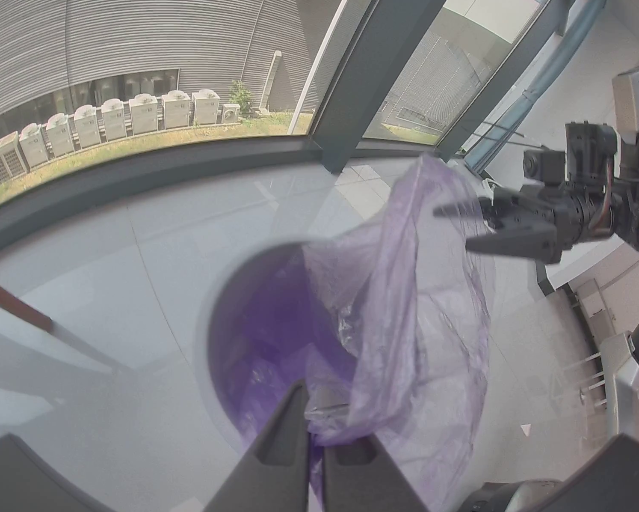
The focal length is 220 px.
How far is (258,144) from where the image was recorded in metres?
0.625

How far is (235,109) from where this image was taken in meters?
0.527

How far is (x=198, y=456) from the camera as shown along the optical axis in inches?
9.10

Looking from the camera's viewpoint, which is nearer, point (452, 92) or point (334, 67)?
point (334, 67)

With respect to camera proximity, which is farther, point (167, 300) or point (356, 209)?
point (356, 209)

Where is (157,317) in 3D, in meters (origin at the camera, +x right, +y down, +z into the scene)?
(-0.280, 0.106, 0.320)

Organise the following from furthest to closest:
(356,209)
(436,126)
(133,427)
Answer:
(436,126)
(356,209)
(133,427)

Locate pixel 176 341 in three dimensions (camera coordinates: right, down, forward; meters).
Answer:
(-0.241, 0.144, 0.317)

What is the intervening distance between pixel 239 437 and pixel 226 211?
1.582 feet

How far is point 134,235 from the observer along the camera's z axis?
0.374 meters

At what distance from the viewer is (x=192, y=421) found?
259 millimetres

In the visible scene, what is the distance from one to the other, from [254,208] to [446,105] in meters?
1.483

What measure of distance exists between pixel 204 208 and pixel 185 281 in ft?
0.635

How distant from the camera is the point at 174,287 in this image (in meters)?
0.362

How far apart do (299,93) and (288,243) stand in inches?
24.74

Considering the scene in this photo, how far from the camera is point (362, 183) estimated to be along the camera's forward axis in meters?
0.833

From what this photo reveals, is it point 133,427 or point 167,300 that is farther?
point 167,300

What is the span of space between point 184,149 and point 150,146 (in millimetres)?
89

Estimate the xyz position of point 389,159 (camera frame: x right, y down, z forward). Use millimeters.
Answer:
(377, -520, 1122)

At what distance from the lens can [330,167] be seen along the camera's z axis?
0.777 metres

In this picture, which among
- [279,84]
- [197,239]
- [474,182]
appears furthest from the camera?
[474,182]

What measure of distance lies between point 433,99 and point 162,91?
133.7 cm

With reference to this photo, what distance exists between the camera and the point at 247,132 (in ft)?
2.013
